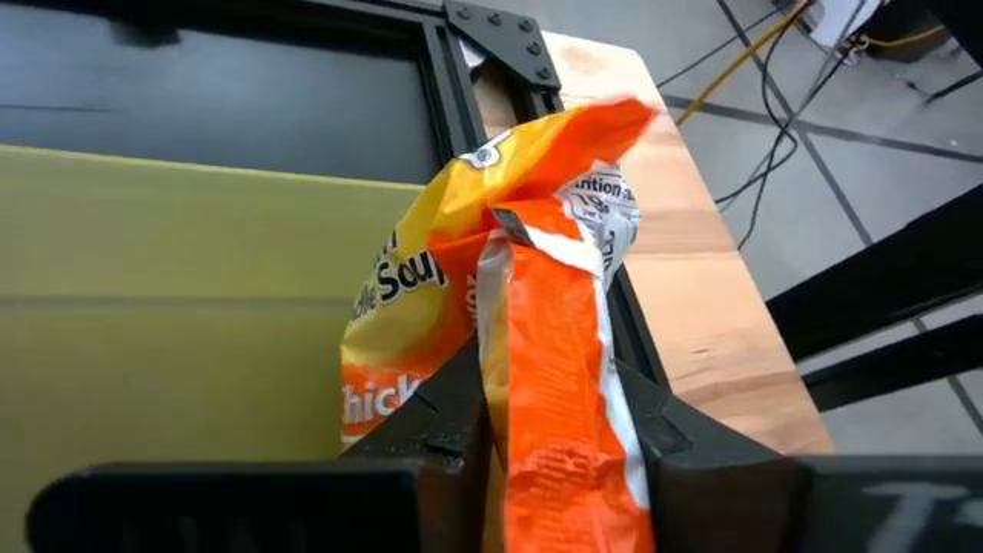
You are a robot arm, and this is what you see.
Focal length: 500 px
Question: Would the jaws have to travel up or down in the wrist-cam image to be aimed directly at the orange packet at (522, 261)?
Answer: Up.

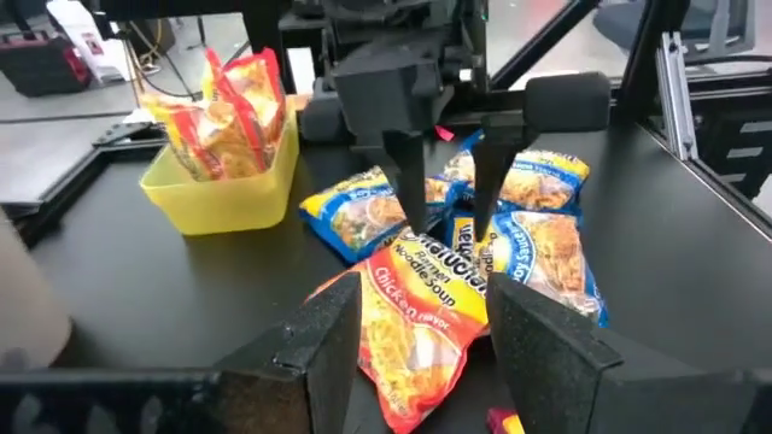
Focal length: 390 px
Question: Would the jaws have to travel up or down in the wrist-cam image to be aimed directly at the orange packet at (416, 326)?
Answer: Down.

